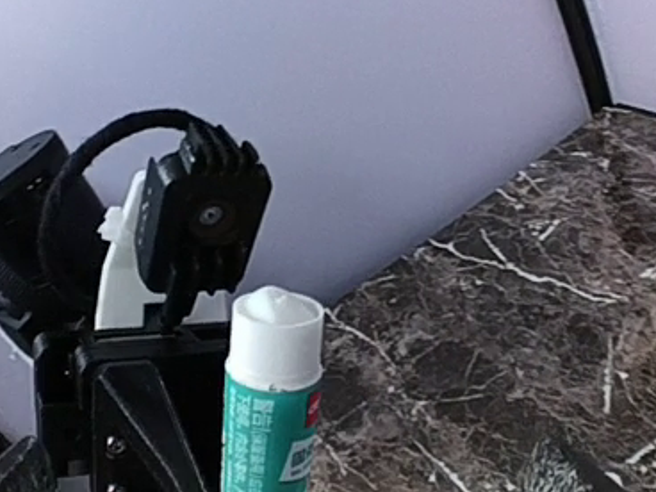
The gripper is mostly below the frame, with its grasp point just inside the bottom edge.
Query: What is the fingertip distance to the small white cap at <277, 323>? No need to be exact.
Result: 4 centimeters
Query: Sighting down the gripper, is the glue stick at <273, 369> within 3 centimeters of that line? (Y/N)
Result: Y
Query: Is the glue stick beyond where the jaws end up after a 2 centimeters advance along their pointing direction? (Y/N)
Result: Y
